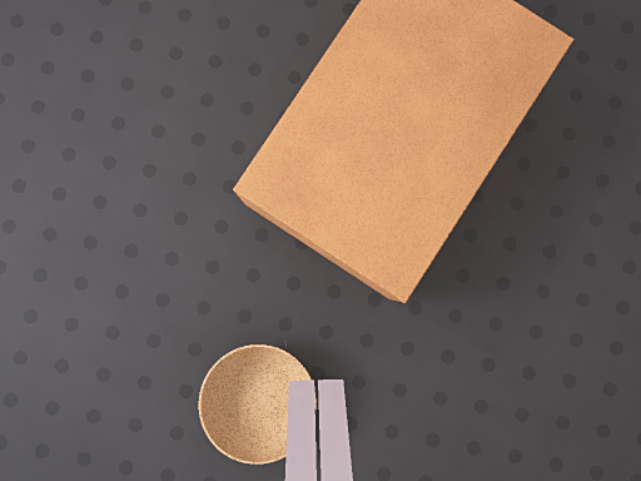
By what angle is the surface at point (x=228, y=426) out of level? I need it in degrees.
46

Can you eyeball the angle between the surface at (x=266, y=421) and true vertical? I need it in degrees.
89

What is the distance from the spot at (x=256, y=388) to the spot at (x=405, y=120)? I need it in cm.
22

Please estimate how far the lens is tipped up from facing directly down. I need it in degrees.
4

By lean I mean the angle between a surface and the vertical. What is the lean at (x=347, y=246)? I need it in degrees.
90

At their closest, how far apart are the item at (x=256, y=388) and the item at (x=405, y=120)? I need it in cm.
7

